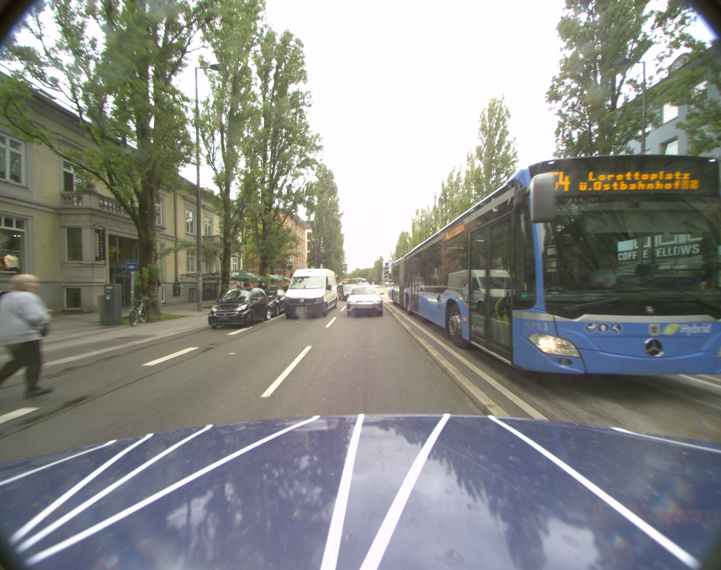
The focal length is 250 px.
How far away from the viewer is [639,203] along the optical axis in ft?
10.8

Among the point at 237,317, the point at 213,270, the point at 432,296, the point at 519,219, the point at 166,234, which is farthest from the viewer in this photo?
the point at 213,270

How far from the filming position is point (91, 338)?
8.16 meters

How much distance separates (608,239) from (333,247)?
50065mm

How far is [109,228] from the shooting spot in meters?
14.4

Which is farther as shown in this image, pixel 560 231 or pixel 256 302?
pixel 256 302

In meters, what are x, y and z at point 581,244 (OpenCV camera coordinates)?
(2.91, -0.58, 3.35)

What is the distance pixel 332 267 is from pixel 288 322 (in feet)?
137

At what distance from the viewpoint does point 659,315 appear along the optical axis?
10.1 feet

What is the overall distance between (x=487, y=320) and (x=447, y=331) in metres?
1.76

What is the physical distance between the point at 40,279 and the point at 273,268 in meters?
35.9

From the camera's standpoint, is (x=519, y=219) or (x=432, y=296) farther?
(x=432, y=296)

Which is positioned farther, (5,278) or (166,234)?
(166,234)

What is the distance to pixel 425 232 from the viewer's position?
65.7 meters

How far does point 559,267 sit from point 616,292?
101 cm

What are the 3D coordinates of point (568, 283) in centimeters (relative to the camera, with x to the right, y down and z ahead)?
(377, -8, 462)

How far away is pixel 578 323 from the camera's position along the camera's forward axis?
10.1 ft

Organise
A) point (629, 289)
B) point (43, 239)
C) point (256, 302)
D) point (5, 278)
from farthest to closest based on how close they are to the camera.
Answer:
point (43, 239)
point (5, 278)
point (256, 302)
point (629, 289)

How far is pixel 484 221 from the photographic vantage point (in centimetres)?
407

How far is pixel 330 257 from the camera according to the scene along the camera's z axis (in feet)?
199

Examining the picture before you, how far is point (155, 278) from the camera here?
11613mm

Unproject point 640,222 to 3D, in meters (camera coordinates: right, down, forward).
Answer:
(3.57, -0.83, 3.25)

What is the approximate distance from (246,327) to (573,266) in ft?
31.6
